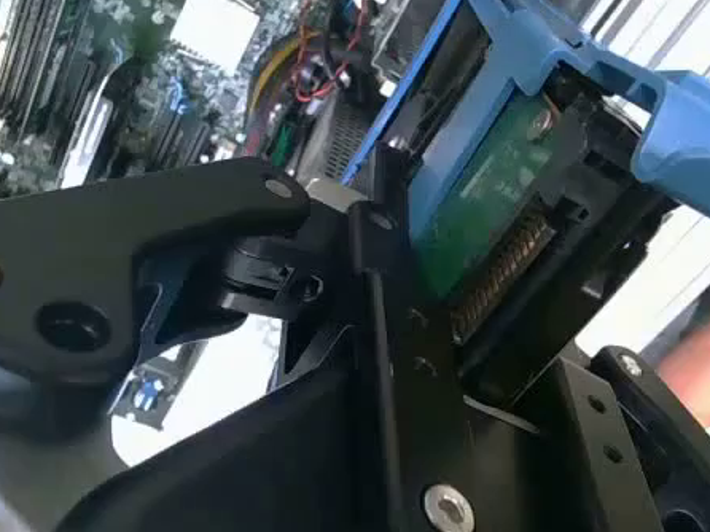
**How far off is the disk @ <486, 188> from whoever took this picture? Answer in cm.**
11.2 centimetres.

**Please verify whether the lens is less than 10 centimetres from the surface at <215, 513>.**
Yes.

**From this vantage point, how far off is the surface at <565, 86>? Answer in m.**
0.102 metres.

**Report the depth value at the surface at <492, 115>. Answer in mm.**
117 millimetres.

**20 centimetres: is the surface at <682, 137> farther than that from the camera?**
No.

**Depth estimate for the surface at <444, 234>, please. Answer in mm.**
119 millimetres.

